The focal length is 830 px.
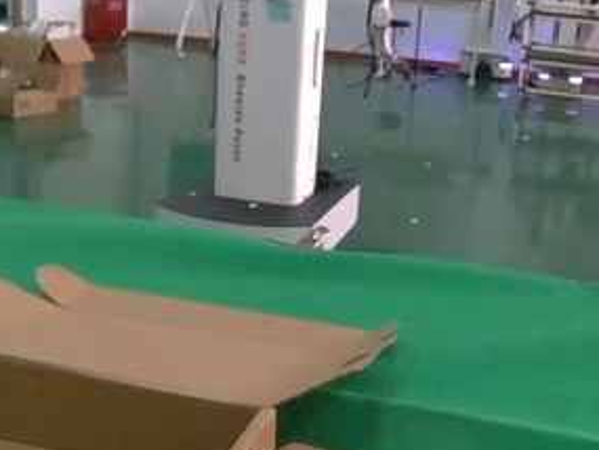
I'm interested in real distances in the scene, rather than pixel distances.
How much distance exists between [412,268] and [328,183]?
217.5 cm

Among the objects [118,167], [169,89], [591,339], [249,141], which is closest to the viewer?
[591,339]

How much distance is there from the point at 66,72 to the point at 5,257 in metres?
4.702

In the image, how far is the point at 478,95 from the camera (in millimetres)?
5951

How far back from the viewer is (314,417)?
52.0 centimetres

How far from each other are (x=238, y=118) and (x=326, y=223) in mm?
435

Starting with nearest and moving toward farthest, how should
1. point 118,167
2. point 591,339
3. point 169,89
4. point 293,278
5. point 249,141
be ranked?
point 591,339 → point 293,278 → point 249,141 → point 118,167 → point 169,89

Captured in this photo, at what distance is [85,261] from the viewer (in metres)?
0.795

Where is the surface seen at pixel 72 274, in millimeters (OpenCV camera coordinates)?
(-194, 42, 742)

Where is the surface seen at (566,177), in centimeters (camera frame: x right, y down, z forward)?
(139.0, -24.6, 416.2)

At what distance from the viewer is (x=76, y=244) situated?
83.0 centimetres

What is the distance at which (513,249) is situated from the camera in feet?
10.469

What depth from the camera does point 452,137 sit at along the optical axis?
4.814 m

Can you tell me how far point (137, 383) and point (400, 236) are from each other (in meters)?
2.831

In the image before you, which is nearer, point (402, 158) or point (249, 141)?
point (249, 141)

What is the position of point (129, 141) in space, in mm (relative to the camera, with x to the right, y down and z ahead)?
(-894, -446, 4526)

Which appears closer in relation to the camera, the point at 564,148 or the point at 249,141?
the point at 249,141

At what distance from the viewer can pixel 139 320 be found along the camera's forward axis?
2.155 ft

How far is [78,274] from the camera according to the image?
2.519 feet

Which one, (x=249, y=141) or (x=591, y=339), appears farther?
(x=249, y=141)

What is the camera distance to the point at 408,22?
623.4 centimetres

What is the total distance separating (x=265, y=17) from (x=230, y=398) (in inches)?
85.44

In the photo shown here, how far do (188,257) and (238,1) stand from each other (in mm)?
1857
